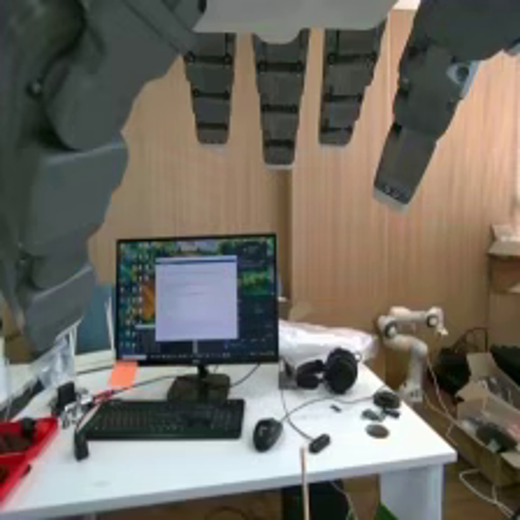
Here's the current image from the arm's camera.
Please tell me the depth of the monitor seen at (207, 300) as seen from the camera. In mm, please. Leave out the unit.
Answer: 1065
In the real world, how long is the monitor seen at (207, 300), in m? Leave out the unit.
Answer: 0.532
